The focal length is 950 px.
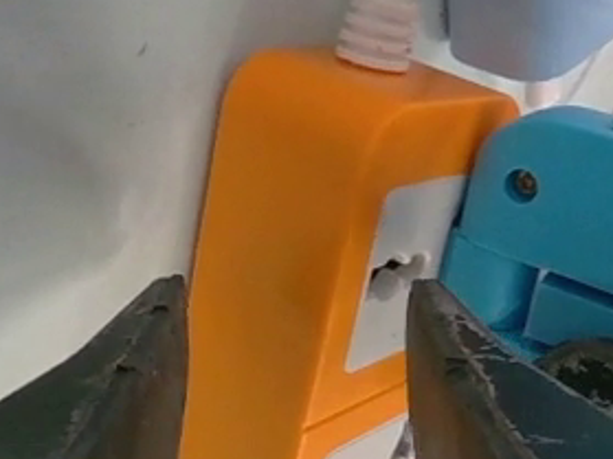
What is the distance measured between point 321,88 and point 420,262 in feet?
0.120

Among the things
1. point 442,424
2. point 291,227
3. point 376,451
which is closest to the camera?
point 442,424

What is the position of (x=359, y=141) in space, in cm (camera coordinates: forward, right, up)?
(14.4, 0.8, 1.4)

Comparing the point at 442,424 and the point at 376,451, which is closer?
the point at 442,424

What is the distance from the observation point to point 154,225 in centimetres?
16.1

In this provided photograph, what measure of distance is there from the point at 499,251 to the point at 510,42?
0.045 meters

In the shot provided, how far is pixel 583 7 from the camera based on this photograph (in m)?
0.181

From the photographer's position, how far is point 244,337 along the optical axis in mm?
164

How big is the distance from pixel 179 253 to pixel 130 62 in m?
0.038

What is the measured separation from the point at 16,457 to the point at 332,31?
11.3cm

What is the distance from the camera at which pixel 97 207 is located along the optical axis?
0.150 metres

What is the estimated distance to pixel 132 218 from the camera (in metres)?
0.156

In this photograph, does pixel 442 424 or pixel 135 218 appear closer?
pixel 442 424

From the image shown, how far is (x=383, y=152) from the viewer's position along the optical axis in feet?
0.476

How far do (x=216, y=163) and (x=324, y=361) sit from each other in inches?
1.48

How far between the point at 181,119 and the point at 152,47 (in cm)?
1.5

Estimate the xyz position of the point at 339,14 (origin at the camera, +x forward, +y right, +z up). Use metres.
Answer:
(0.172, 0.006, 0.040)

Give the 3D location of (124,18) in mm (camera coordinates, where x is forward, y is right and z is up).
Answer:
(139, -27, 31)

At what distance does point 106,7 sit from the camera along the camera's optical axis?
0.136 meters

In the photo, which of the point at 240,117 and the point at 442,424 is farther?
the point at 240,117

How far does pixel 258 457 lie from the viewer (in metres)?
0.167

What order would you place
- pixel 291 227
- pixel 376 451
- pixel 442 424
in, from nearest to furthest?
pixel 442 424
pixel 291 227
pixel 376 451

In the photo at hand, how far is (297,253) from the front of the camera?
0.506 feet
